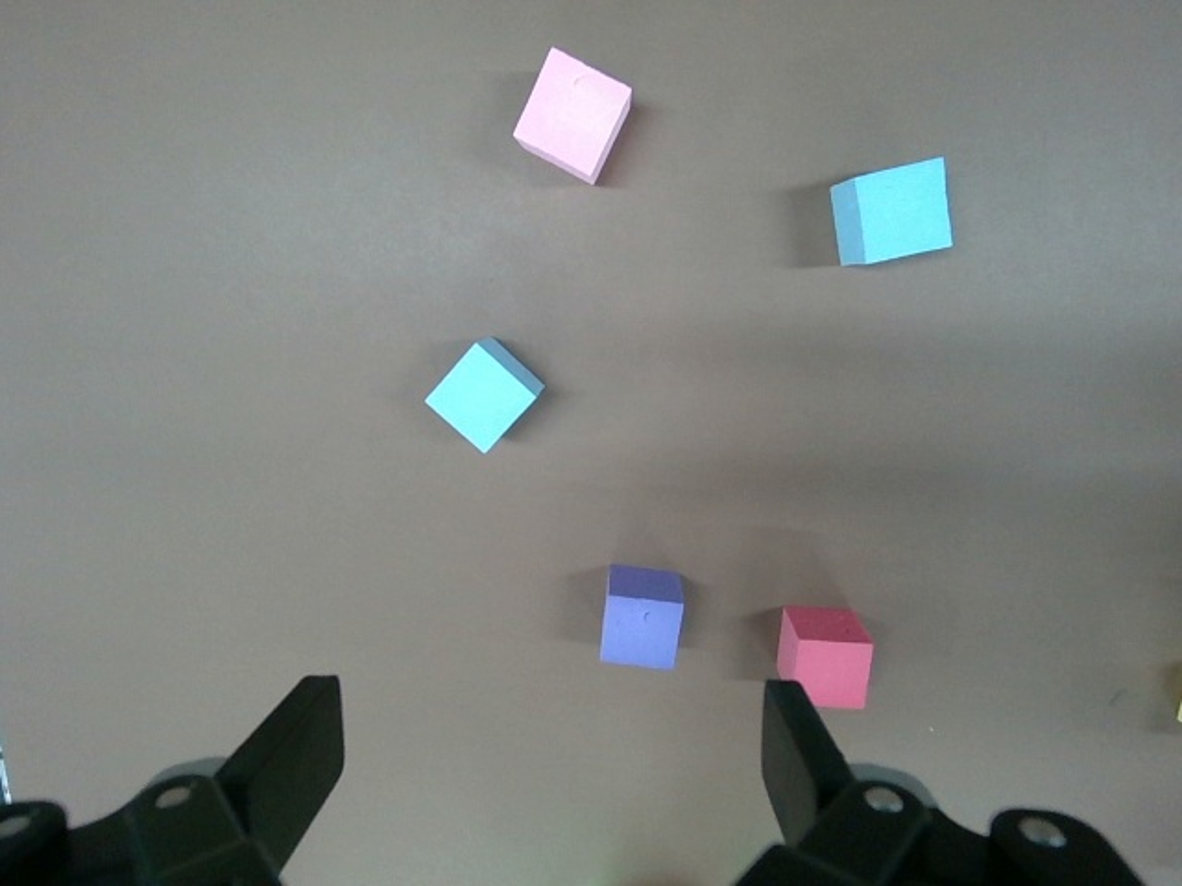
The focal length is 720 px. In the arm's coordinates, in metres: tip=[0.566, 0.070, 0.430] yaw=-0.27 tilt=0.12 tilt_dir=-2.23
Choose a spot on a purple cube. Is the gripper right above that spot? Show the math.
Purple cube: pixel (647, 600)
Where the gripper would land: (607, 423)
Error right in the image: about 0.031 m
Error up in the image: about -0.135 m
Image right, in the arm's axes = (cos(yaw), sin(yaw)) = (cos(-0.27), sin(-0.27)) = (0.964, -0.267)
Image up, in the arm's axes = (-sin(yaw), cos(yaw)) = (0.267, 0.964)
Move = error right * image right + error up * image up = 0.031 * (0.964, -0.267) + (-0.135) * (0.267, 0.964) = (-0.006, -0.138) m
Target = tip + move = (0.566, 0.070) + (-0.006, -0.138) = (0.560, -0.068) m
Length of the move = sqrt((-0.006)^2 + (-0.138)^2) = 0.138 m
Lined up (within 0.02 m)? 0.138 >= 0.02, so no
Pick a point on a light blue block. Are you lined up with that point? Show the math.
Light blue block: pixel (486, 392)
Where the gripper would land: (607, 423)
Error right in the image: about -0.087 m
Error up in the image: about 0.034 m
Image right, in the arm's axes = (cos(yaw), sin(yaw)) = (cos(-0.27), sin(-0.27)) = (0.964, -0.267)
Image up, in the arm's axes = (-sin(yaw), cos(yaw)) = (0.267, 0.964)
Move = error right * image right + error up * image up = -0.087 * (0.964, -0.267) + 0.034 * (0.267, 0.964) = (-0.075, 0.056) m
Target = tip + move = (0.566, 0.070) + (-0.075, 0.056) = (0.491, 0.126) m
Length of the move = sqrt((-0.075)^2 + 0.056^2) = 0.094 m
Lined up (within 0.02 m)? 0.094 >= 0.02, so no
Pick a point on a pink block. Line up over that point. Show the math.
Pink block: pixel (577, 109)
Where the gripper would land: (607, 423)
Error right in the image: about -0.016 m
Error up in the image: about 0.226 m
Image right, in the arm's axes = (cos(yaw), sin(yaw)) = (cos(-0.27), sin(-0.27)) = (0.964, -0.267)
Image up, in the arm's axes = (-sin(yaw), cos(yaw)) = (0.267, 0.964)
Move = error right * image right + error up * image up = -0.016 * (0.964, -0.267) + 0.226 * (0.267, 0.964) = (0.045, 0.222) m
Target = tip + move = (0.566, 0.070) + (0.045, 0.222) = (0.611, 0.292) m
Length of the move = sqrt(0.045^2 + 0.222^2) = 0.227 m
Lined up before moving (within 0.02 m)? 0.227 >= 0.02, so no
